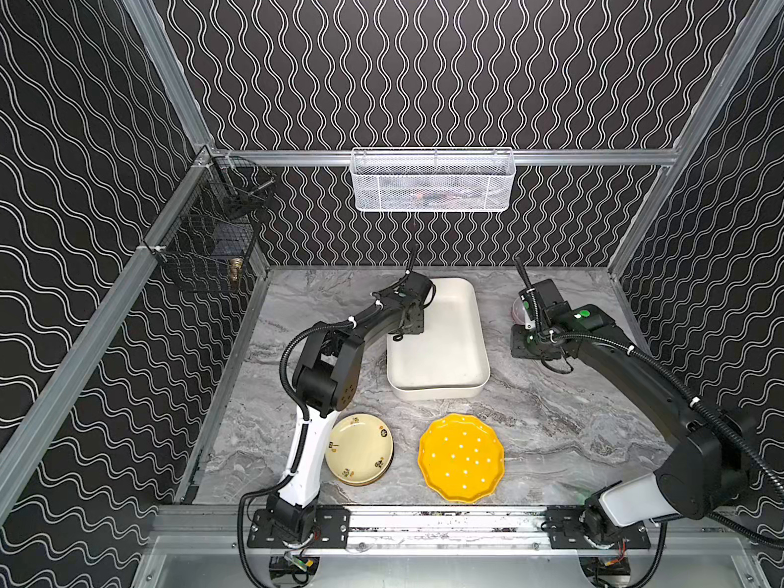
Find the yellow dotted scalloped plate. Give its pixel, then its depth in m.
(464, 445), 0.859 m
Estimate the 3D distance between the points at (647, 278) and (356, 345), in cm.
93.7
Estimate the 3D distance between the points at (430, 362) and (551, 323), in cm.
45.0
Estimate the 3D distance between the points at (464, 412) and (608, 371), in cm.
44.9
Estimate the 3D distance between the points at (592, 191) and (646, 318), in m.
0.41
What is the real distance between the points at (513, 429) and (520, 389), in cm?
11.1
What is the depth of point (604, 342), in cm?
54.2
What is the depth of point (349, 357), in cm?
58.1
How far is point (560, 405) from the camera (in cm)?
93.2
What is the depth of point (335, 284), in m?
1.19
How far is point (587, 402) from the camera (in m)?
0.94
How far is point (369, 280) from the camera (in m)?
1.20
